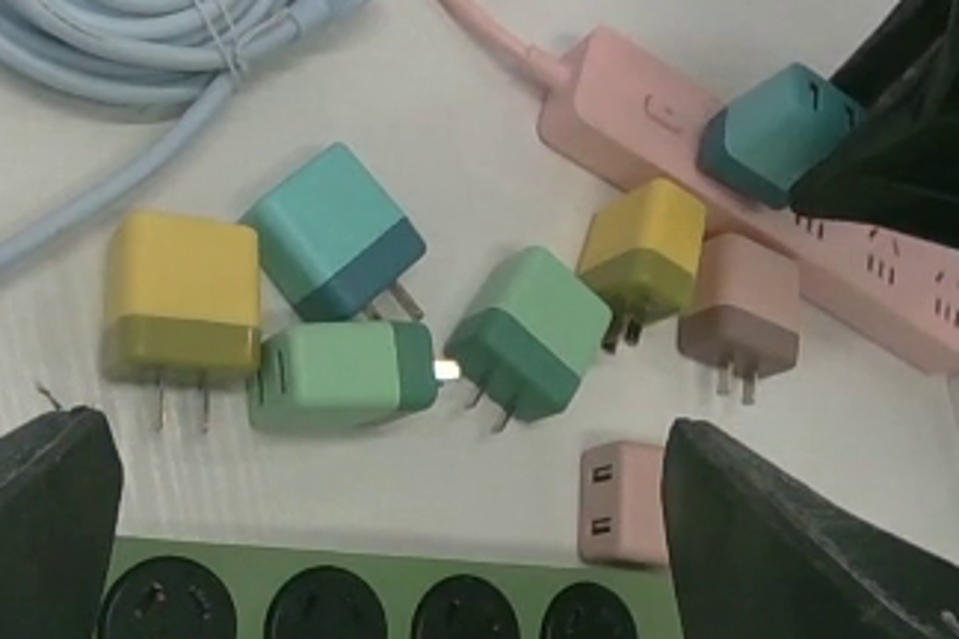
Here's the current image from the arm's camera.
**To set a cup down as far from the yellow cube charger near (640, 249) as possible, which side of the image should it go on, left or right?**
left

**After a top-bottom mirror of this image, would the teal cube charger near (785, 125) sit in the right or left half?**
right

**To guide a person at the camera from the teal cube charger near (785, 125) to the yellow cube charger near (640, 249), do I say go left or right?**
left

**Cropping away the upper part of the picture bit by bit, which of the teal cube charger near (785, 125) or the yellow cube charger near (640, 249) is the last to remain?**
the yellow cube charger

